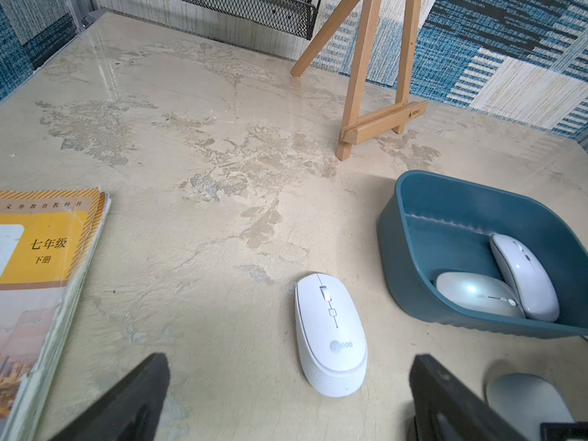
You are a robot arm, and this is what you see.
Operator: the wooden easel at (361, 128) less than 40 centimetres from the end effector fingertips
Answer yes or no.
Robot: yes
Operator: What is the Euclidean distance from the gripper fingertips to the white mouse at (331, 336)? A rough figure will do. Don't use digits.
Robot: twelve centimetres
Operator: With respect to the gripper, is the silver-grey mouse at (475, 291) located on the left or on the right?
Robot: right
